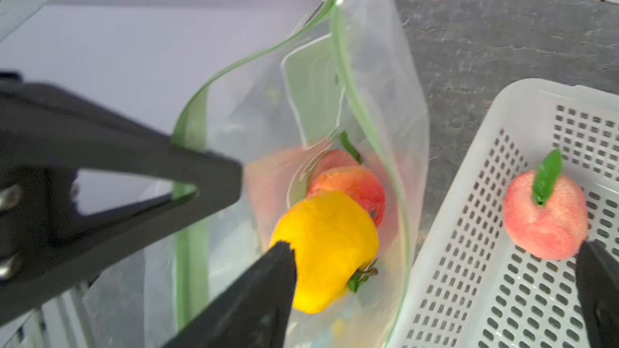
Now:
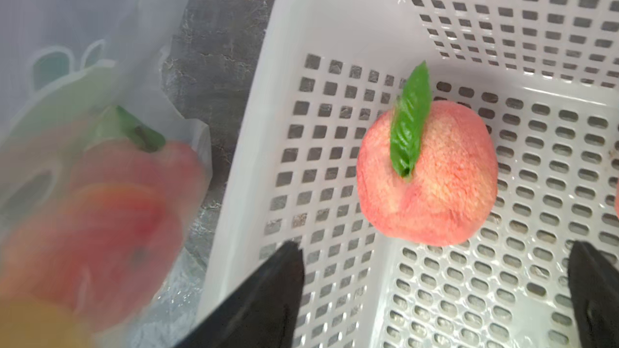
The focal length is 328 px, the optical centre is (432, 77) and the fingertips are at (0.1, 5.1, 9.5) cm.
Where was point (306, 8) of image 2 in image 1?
[507, 105]
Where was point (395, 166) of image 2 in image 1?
[534, 199]
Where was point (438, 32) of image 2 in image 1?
[560, 137]
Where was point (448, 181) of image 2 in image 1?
[567, 211]
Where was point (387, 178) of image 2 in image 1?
[529, 203]
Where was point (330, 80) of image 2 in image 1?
[503, 145]
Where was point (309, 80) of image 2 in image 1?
[497, 140]
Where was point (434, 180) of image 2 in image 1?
[559, 209]
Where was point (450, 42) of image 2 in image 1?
[563, 145]
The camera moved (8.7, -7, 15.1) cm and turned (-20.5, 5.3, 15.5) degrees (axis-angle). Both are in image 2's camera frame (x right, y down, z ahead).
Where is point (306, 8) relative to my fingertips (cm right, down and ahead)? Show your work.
Match in image 1: (507, 105)
Lens distortion: small
With the camera's turn undone = (507, 105) rotated by (20.5, -5.3, -15.5) degrees = (467, -31)
Parallax in x = 467 - 306 = 161 px
Pixels from centre = 467 - 432 = 35 px
Depth = (focal length * move right - pixels from centre * move ahead) / parallax = (328 * 8.7 - 35 * 15.1) / 161 = (2853.6 - 528.5) / 161 = 2325.1 / 161 = 14.4 cm
Right of the camera = (x - centre x) * depth / focal length = (306 - 432) * 14.4 / 328 = -5.5 cm
Down from the camera = (y - centre y) * depth / focal length = (8 - 77) * 14.4 / 328 = -3.0 cm
From the fingertips = (right, down, depth) - fingertips = (-5.5, -3.0, 14.4) - (0.1, 5.1, 9.5) = (-5.6, -8.1, 4.9) cm
If I closed now, would that point be between the fingertips? no
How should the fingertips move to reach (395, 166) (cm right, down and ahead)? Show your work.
Match in image 1: (534, 199)
Lens distortion: small, but non-square pixels can throw off triangulation
Depth: about 15.3 cm
Right of the camera: about -1.7 cm
Down from the camera: about 3.9 cm
From the fingertips = (right, down, depth) - fingertips = (-1.7, 3.9, 15.3) - (0.1, 5.1, 9.5) = (-1.8, -1.2, 5.8) cm
If I closed now, would that point be between the fingertips? no
